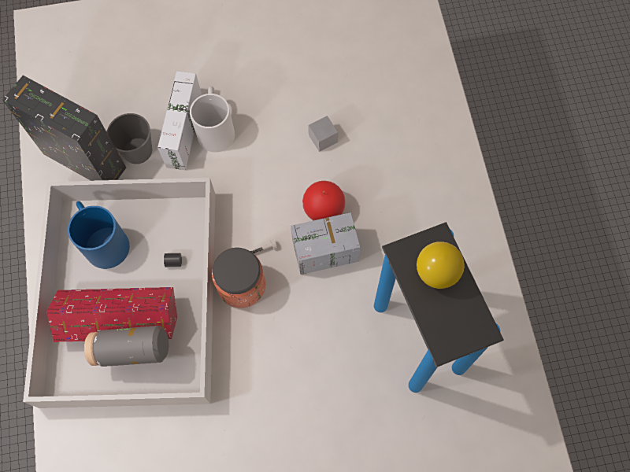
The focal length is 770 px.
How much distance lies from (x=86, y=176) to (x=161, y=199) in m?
0.153

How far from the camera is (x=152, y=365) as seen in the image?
1.361m

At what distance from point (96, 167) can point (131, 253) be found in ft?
0.560

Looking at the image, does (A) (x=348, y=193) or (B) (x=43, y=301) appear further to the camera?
(A) (x=348, y=193)

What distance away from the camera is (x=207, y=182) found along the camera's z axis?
1.406 m

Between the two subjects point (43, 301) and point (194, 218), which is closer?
point (43, 301)

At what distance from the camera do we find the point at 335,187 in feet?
4.628

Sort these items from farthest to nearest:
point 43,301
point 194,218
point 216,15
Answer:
point 216,15, point 194,218, point 43,301

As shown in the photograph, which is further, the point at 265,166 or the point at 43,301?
the point at 265,166

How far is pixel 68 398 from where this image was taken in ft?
4.167

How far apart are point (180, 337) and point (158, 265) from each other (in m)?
0.145

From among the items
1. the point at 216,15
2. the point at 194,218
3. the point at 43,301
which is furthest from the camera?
the point at 216,15

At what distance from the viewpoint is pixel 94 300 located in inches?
52.22

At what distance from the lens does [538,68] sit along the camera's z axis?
2316mm

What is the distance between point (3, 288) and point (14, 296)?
1.58 inches

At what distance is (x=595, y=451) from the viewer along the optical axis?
192.1 centimetres

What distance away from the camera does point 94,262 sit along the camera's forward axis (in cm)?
139.3

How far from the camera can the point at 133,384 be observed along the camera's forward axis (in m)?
1.349

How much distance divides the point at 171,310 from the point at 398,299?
1.337ft

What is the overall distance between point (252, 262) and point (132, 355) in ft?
0.829

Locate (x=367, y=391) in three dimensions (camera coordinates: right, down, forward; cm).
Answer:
(9.2, 27.2, 134.3)

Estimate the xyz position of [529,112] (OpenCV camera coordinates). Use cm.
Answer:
(63.4, -36.6, 226.4)

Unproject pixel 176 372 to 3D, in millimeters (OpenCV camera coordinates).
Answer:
(-246, 242, 1356)
